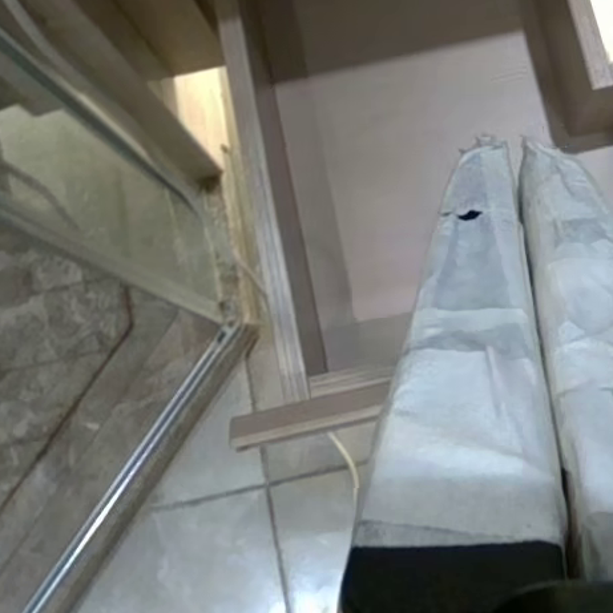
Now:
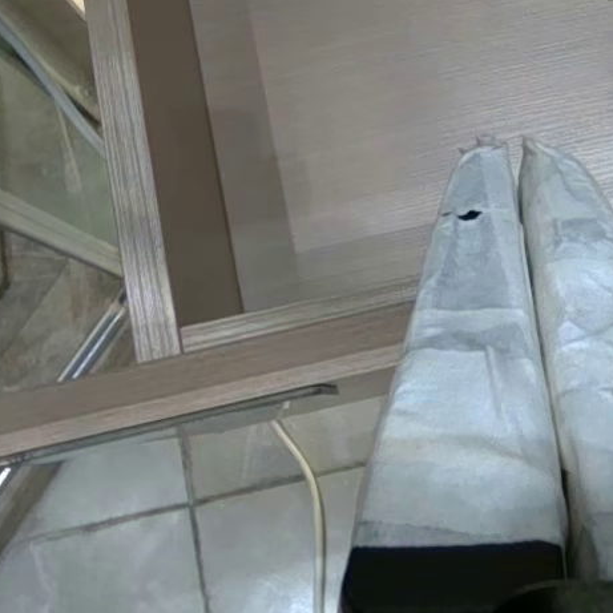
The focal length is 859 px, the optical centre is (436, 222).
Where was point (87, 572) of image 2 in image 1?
[193, 533]
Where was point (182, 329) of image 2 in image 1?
[309, 378]
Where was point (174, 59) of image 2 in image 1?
[287, 207]
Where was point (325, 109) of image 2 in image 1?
[374, 229]
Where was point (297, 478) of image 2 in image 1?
[343, 467]
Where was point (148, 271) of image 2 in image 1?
[288, 341]
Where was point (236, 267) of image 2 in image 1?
[320, 331]
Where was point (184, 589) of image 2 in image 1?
[262, 545]
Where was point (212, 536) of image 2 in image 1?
[282, 507]
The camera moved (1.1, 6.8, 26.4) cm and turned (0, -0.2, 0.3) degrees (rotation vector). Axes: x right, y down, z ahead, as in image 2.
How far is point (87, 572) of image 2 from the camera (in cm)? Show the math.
Match in image 1: (193, 533)
Lens distortion: small
Corrected for the turn = (193, 533) rotated by (0, 0.2, -0.3) degrees = (198, 534)
Parallax in x = 198 − 87 = 111 px
Pixels from centre = 198 − 436 = -238 px
Depth = (focal length × move right − pixels from centre × move ahead) / parallax = (859 × 1.1 − (-238) × 26.4) / 111 = (944.9 − (-6283.2)) / 111 = 7228.1 / 111 = 65.1 cm
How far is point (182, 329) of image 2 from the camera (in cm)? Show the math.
Match in image 1: (309, 378)
Lens distortion: small
Corrected for the turn = (309, 378) rotated by (0, 0.2, -0.3) degrees = (313, 379)
Parallax in x = 313 − 182 = 131 px
Pixels from centre = 313 − 436 = -123 px
Depth = (focal length × move right − pixels from centre × move ahead) / parallax = (859 × 1.1 − (-123) × 26.4) / 131 = (944.9 − (-3247.2)) / 131 = 4192.1 / 131 = 32.0 cm
